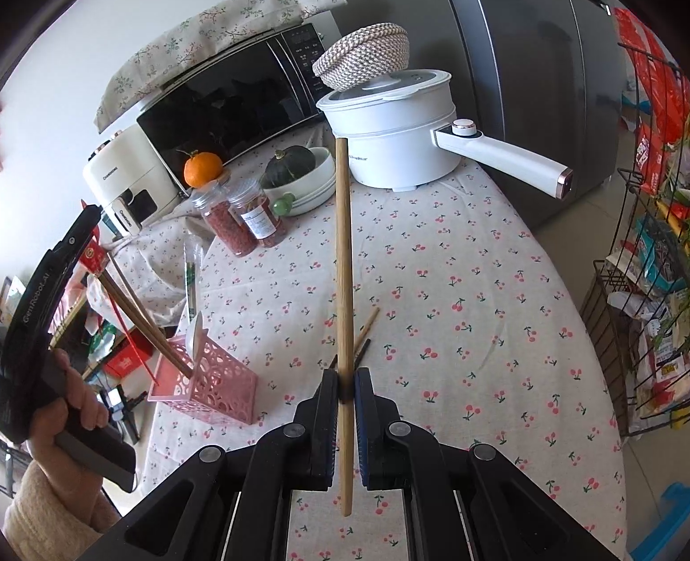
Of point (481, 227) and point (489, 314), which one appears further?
point (481, 227)

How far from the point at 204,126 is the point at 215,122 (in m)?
0.03

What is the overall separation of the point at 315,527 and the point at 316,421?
19.7 centimetres

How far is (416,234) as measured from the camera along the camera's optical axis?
0.37 metres

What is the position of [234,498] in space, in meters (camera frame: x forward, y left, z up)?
(0.056, 0.033, -0.062)

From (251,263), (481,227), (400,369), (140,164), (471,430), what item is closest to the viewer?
(471,430)

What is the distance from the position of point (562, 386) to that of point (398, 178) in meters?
0.38

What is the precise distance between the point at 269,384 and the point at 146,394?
0.88 metres

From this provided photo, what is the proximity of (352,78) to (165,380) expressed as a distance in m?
0.48

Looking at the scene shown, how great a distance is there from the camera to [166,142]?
0.47 meters

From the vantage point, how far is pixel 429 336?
0.27 metres

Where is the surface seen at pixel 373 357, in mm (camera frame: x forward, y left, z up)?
(276, -30, -80)

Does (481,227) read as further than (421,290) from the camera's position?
Yes

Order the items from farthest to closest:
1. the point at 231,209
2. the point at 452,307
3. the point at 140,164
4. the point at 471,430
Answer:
1. the point at 140,164
2. the point at 231,209
3. the point at 452,307
4. the point at 471,430

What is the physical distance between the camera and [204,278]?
494 mm

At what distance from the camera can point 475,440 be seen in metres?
0.18

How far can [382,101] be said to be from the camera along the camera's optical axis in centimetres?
31.4

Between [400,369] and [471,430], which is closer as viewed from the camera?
[471,430]

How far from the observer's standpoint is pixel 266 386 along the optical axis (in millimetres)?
295

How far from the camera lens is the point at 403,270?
341mm

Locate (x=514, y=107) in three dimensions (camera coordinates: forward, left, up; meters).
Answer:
(0.371, -0.317, 0.341)

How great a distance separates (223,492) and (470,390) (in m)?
0.23

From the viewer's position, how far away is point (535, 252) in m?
0.28
